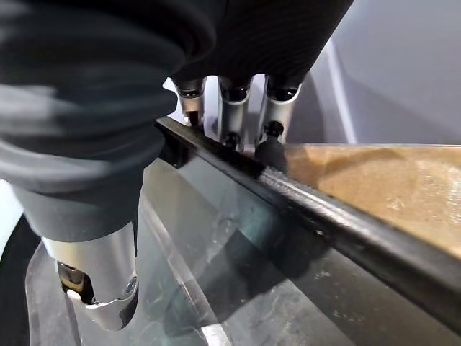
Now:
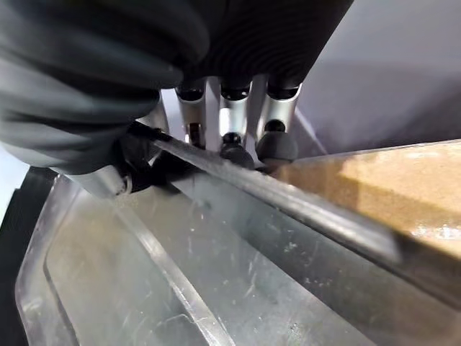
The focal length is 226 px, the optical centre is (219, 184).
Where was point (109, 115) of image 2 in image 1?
on the gripper
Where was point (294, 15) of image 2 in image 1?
on the gripper
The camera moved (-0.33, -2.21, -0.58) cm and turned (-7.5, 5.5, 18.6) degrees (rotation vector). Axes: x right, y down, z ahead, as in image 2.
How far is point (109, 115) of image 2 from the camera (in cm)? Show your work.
In image 1: it moves with the camera, so can't triangulate
Depth by eye ≈ 6.2 cm
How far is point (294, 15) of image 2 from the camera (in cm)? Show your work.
In image 1: it moves with the camera, so can't triangulate
Depth by eye ≈ 6.1 cm
